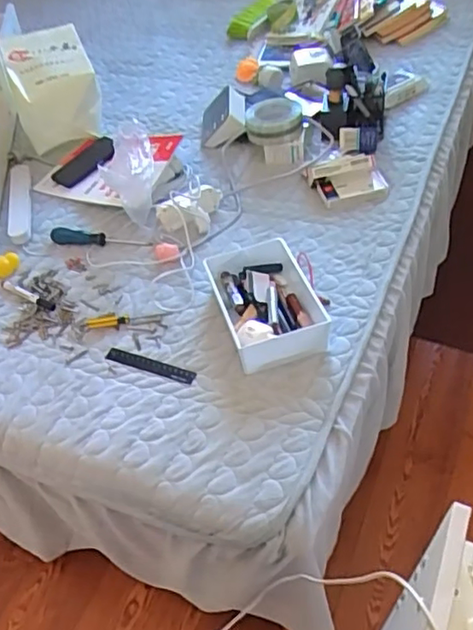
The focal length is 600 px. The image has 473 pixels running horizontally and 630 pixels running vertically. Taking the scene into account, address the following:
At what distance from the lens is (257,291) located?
3.351ft

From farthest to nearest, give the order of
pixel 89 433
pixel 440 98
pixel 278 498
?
pixel 440 98
pixel 89 433
pixel 278 498

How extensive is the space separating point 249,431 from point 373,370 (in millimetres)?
218

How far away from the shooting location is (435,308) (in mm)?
1484

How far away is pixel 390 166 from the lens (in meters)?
1.25

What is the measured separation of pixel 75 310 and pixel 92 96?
1.920 feet

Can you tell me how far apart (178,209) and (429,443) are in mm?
738

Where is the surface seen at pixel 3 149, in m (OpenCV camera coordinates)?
(-0.534, -0.379, 1.384)

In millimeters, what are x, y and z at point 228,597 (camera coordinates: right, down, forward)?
(-12, 421, 889)

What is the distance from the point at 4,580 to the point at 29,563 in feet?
0.17

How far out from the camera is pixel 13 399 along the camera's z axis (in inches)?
35.97

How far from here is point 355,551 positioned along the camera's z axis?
1192 millimetres

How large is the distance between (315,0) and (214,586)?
156.8cm

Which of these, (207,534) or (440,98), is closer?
(207,534)

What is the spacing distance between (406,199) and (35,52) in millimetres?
872

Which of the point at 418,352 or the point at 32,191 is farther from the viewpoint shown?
the point at 418,352

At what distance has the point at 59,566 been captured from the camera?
117.6 centimetres

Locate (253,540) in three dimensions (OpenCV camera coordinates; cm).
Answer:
(2.1, 28.8, 76.3)

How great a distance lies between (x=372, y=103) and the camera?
50.46 inches

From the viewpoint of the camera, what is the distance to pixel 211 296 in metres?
1.05

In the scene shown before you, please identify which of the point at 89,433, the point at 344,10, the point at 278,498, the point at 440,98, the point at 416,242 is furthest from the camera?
the point at 344,10

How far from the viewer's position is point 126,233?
3.891ft

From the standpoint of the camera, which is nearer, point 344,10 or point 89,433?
point 89,433
